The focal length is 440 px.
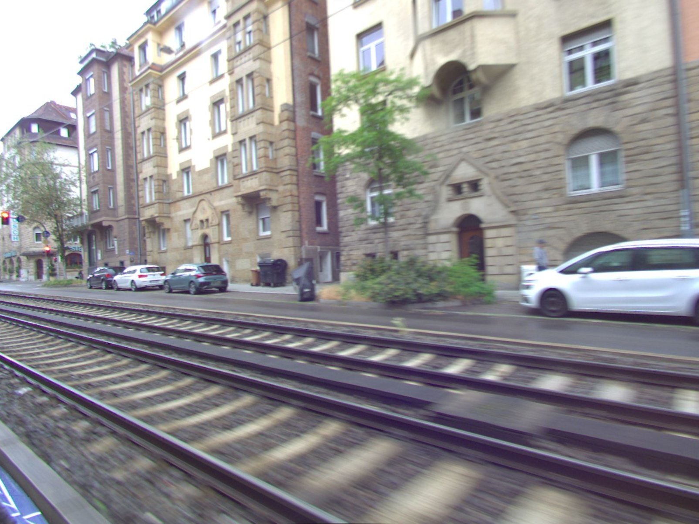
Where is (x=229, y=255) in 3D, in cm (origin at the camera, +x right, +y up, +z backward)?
(-728, 39, -2622)

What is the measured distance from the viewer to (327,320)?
1048 cm

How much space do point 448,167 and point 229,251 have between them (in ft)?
49.1

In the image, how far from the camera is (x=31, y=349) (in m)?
8.38

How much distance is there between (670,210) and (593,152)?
2804mm

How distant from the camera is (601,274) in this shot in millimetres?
9438

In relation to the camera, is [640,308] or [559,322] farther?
[559,322]

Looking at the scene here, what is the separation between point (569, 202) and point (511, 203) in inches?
70.3

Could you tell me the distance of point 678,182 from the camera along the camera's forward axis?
12353 mm

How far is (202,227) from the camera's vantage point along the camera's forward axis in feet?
93.4

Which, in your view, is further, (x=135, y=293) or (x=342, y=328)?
(x=135, y=293)

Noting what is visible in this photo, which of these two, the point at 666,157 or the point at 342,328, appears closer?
the point at 342,328

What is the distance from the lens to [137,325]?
34.2ft

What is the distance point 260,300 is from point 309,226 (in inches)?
300

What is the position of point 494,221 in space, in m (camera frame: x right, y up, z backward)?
(5.14, 1.41, -15.59)

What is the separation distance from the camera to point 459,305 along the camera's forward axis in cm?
1258

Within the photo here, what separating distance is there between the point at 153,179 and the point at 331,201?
14.6 metres

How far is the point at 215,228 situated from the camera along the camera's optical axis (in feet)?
88.7

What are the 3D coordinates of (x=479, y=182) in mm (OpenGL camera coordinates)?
(4726, 2811, -15912)

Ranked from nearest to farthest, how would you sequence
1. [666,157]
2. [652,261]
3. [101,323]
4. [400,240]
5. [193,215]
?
[652,261] → [101,323] → [666,157] → [400,240] → [193,215]

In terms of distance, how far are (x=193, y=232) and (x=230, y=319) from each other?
19612mm

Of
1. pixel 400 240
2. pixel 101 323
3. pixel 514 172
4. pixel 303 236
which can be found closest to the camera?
pixel 101 323

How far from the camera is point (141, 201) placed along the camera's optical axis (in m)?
31.8
